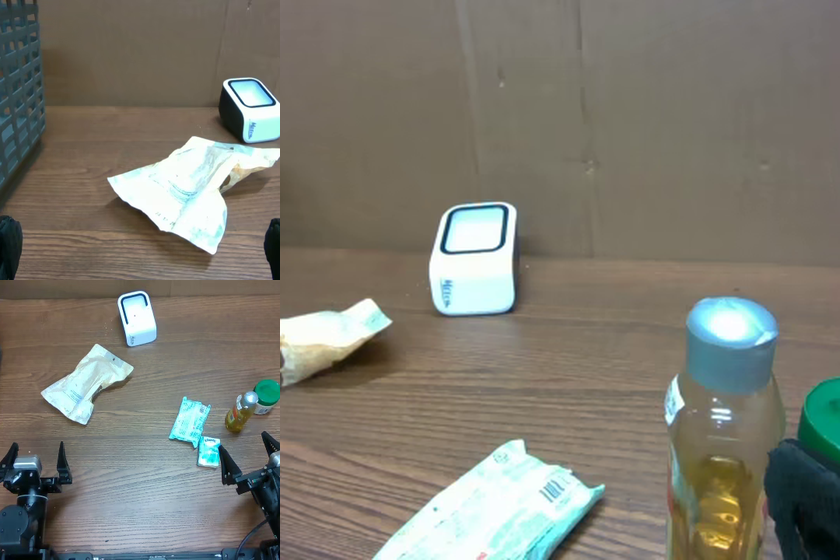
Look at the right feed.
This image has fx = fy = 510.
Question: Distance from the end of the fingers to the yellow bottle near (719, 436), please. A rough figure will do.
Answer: About 4 inches

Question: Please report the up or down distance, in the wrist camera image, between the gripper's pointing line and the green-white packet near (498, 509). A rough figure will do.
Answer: Down 7 inches

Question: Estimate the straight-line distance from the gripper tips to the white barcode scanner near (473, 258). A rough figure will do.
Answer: About 17 inches

